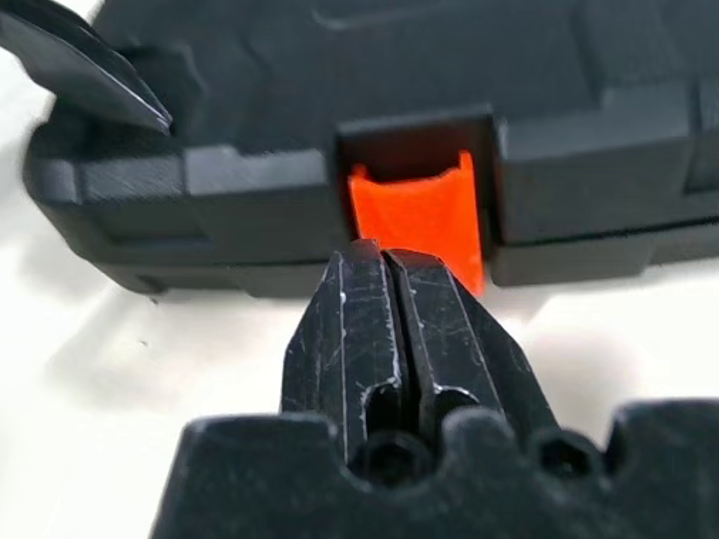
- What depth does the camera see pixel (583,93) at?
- 122mm
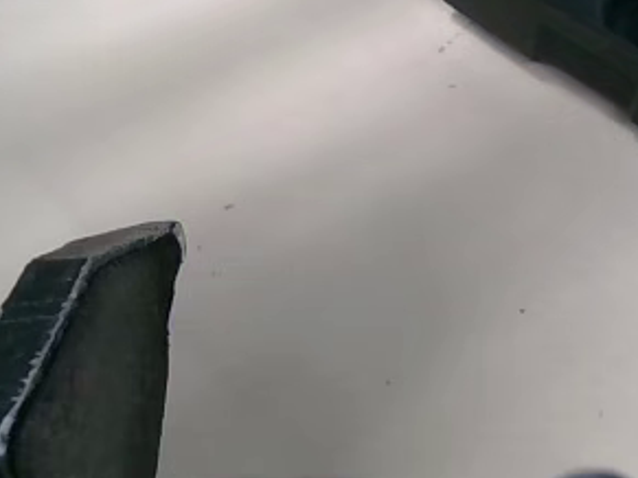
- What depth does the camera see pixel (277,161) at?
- 235mm
